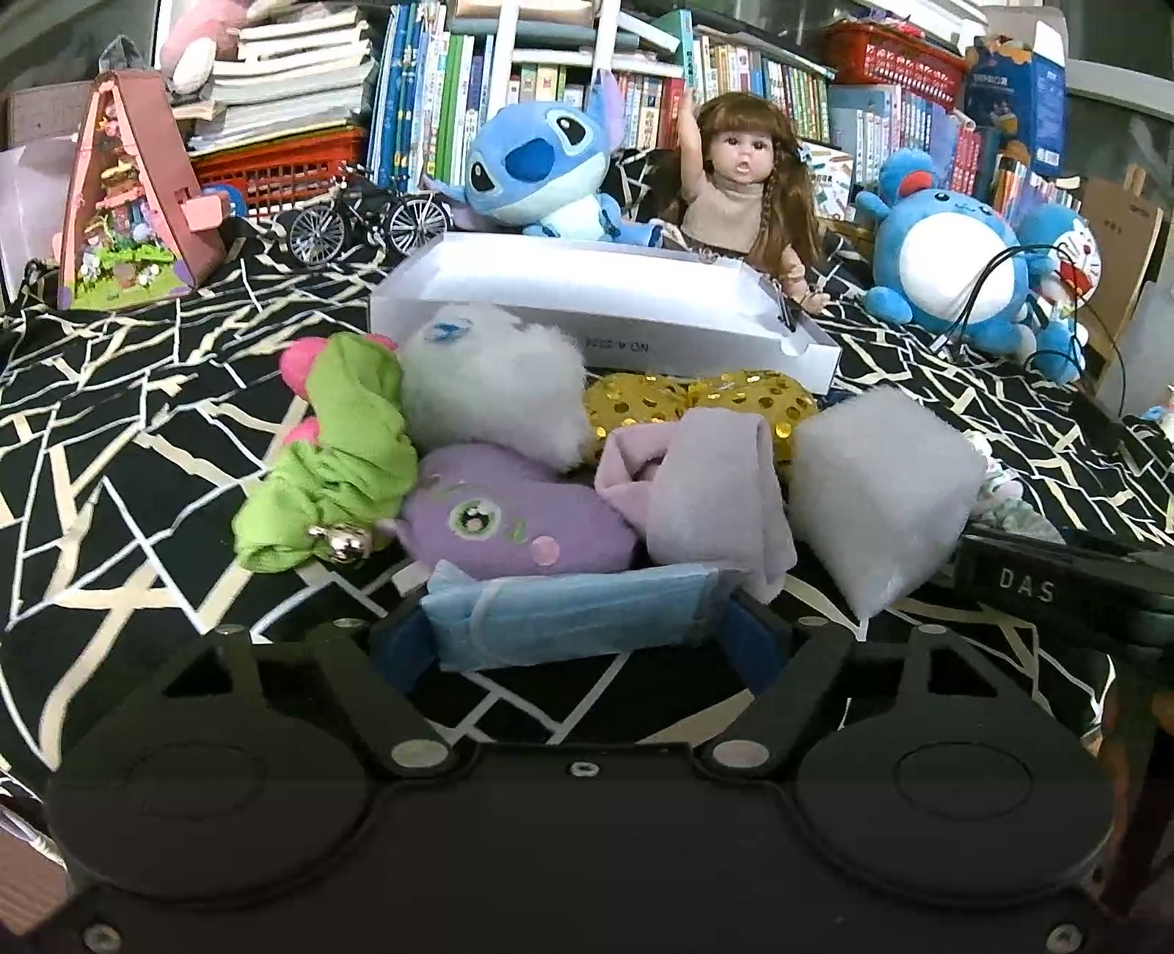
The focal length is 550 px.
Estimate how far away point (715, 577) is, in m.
0.13
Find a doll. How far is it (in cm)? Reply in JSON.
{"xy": [743, 183], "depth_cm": 49.6}
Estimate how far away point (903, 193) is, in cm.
53.0
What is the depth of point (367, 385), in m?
0.16
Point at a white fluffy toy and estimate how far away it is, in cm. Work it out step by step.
Position in the image: (486, 376)
Endpoints: (402, 370), (582, 396)
Span in pixels = √((582 − 402)² + (396 − 370)²) = 182 px
Actual span ≈ 6.2 cm
Depth = focal length × actual span ÷ span in pixels = 550 × 6.2 ÷ 182 = 18.7 cm
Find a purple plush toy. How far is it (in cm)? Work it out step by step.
Position in the image: (491, 511)
Endpoints: (411, 493), (633, 550)
Span in pixels = √((633 − 411)² + (550 − 493)²) = 229 px
Actual span ≈ 7.2 cm
Depth = focal length × actual span ÷ span in pixels = 550 × 7.2 ÷ 229 = 17.3 cm
